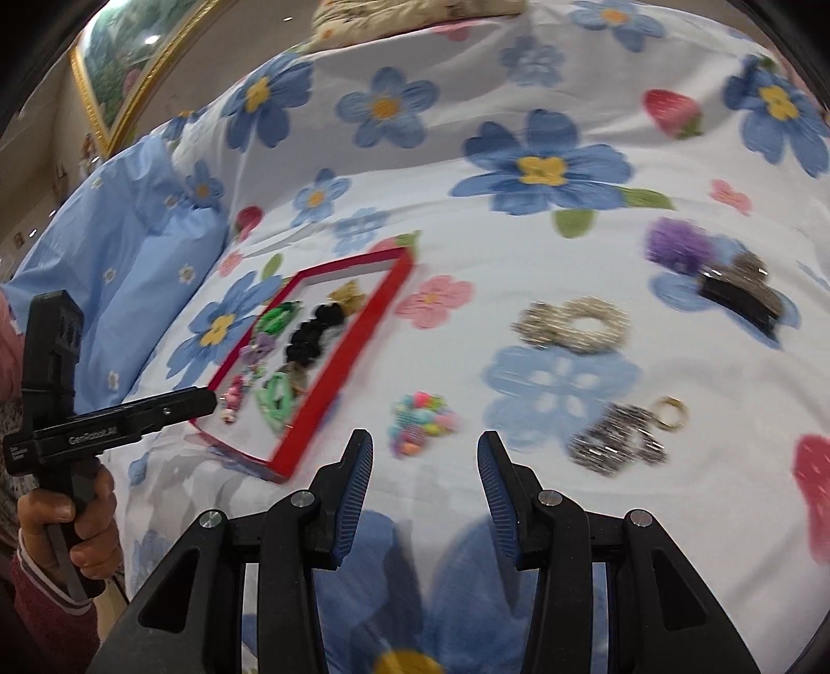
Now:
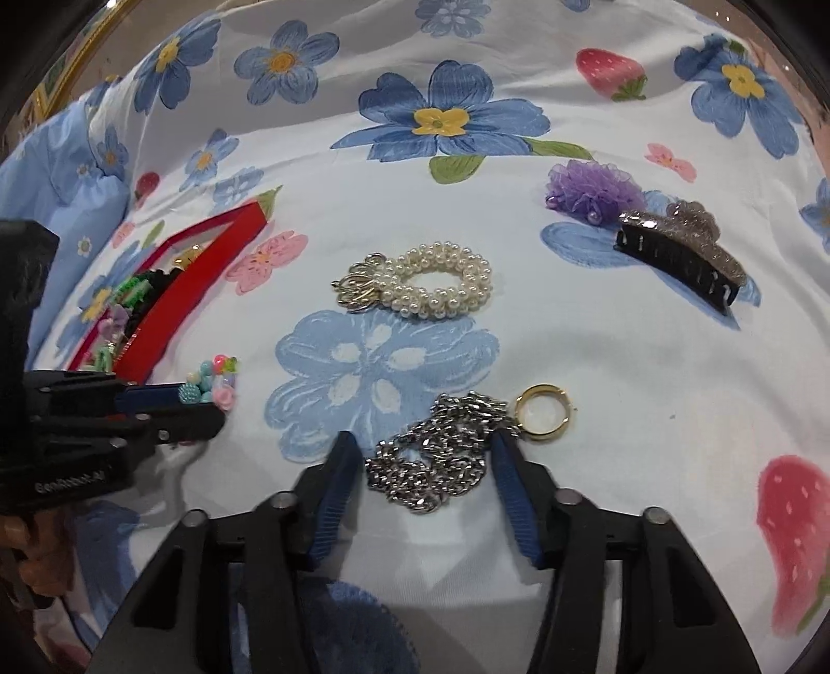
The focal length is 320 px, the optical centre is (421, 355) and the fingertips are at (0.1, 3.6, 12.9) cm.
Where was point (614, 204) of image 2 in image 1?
[696, 257]
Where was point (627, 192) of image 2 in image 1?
[704, 246]
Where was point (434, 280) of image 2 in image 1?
[588, 324]
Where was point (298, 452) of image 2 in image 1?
[519, 444]
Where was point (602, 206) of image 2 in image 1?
[686, 258]
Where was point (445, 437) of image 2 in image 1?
[617, 430]
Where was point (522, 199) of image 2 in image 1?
[629, 252]
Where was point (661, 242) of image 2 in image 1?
[730, 289]
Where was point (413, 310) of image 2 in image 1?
[582, 347]
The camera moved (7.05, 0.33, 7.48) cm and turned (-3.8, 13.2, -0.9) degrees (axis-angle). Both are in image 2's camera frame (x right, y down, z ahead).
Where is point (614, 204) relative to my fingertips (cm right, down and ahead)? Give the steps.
Match in image 1: (696, 257)
Lens distortion: noticeable, but triangulation still works here
With the camera's turn undone = (696, 257) rotated by (3.8, -13.2, 0.9) degrees = (593, 253)
Disparity in y = 253 - 204 = 49 px
Pixels from centre = 253 - 355 = -102 px
Depth = (focal length · move down - pixels from centre · move ahead) / disparity = (320 · 0.33 - (-102) · 7.48) / 49 = (105.6 - (-762.96)) / 49 = 868.56 / 49 = 17.7 cm
Right of the camera ≈ 13.6 cm
Down from the camera ≈ -10.7 cm
Offset = (right, down, depth) - fingertips = (13.6, -10.7, 17.7) - (0.1, 3.6, 12.9) = (13.5, -14.3, 4.8) cm
If I closed now, would that point be between the fingertips? no
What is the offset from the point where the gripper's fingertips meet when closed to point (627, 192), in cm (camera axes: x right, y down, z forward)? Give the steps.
Match in image 1: (704, 246)
Lens distortion: noticeable, but triangulation still works here
With the camera's turn undone = (704, 246) rotated by (3.8, -13.2, 0.9) degrees = (599, 244)
Disparity in y = 244 - 192 = 52 px
Pixels from centre = 244 - 355 = -111 px
Depth = (focal length · move down - pixels from centre · move ahead) / disparity = (320 · 0.33 - (-111) · 7.48) / 52 = (105.6 - (-830.28)) / 52 = 935.88 / 52 = 18.0 cm
Right of the camera ≈ 15.5 cm
Down from the camera ≈ -12.3 cm
Offset = (right, down, depth) - fingertips = (15.5, -12.3, 18.0) - (0.1, 3.6, 12.9) = (15.4, -15.9, 5.1) cm
If I closed now, would that point be between the fingertips? no
